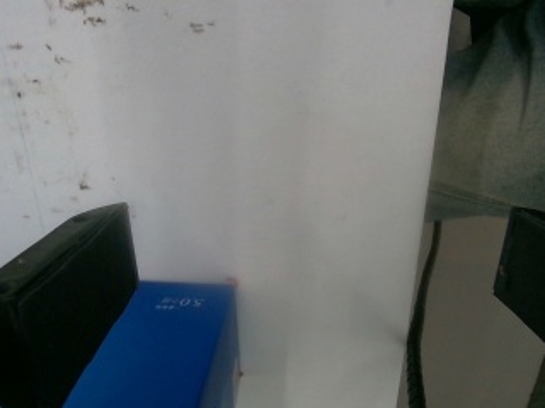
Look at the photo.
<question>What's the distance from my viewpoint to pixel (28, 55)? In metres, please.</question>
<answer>The camera sees pixel (28, 55) at a depth of 0.251 m.</answer>
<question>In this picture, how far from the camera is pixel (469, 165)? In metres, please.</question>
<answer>Pixel (469, 165) appears at a camera distance of 0.351 m.</answer>
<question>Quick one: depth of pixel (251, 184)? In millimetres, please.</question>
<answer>Along the camera's viewing axis, pixel (251, 184) is 269 mm out.</answer>
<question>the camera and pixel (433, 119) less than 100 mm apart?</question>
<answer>Nope</answer>
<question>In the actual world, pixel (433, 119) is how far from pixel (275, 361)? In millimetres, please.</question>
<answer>Measured in 3D, the distance from pixel (433, 119) to pixel (275, 361) is 232 mm.</answer>
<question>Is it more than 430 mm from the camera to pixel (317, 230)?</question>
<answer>Nope</answer>
